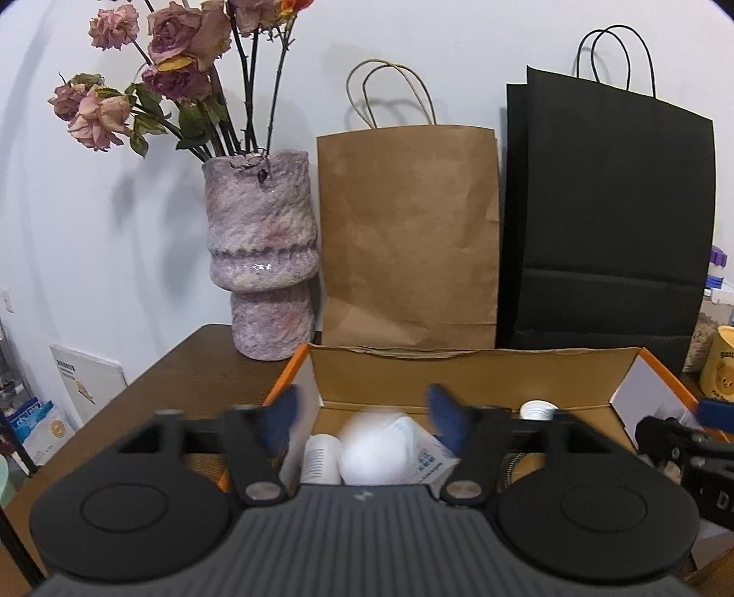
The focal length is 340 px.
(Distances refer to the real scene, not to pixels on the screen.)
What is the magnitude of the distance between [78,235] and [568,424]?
2.818 ft

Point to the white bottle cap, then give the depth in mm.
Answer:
(374,455), 203 mm

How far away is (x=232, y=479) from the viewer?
6.2 centimetres

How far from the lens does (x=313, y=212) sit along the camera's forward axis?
0.417 m

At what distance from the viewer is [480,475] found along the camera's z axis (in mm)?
64

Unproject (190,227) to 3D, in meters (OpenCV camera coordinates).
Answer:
(-0.279, -0.127, 0.486)

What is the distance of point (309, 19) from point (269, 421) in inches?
19.00

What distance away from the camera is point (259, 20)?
20.1 cm

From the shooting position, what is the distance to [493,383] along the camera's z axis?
0.940ft

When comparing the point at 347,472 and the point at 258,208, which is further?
the point at 258,208

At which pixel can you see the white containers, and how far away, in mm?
[321,464], 216 mm

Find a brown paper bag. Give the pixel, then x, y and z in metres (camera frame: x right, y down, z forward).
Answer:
[408, 239], at (0.046, -0.072, 0.359)

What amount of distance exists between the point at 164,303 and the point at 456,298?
1.664 ft

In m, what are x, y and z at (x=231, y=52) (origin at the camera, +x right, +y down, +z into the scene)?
(-0.193, -0.366, 0.365)

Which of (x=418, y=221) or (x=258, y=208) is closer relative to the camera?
(x=258, y=208)

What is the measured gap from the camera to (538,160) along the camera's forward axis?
0.265 m

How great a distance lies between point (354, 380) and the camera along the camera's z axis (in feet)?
0.993

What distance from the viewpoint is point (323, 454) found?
22.5cm

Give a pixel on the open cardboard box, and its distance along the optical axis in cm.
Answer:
(473,377), 28.6 cm

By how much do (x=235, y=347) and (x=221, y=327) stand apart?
83 millimetres

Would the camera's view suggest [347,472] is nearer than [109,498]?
No
